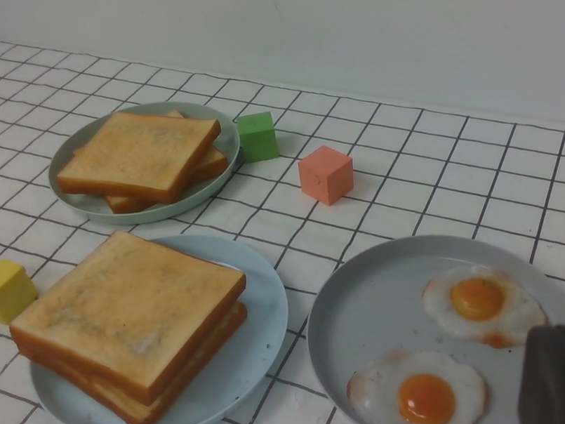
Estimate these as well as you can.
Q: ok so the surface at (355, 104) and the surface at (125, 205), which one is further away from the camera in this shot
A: surface at (355, 104)
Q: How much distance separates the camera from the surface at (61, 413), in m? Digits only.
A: 0.445
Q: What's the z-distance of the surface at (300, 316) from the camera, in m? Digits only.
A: 0.494
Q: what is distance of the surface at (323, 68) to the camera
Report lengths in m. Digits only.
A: 0.728
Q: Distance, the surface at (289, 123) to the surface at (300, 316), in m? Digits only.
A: 0.279
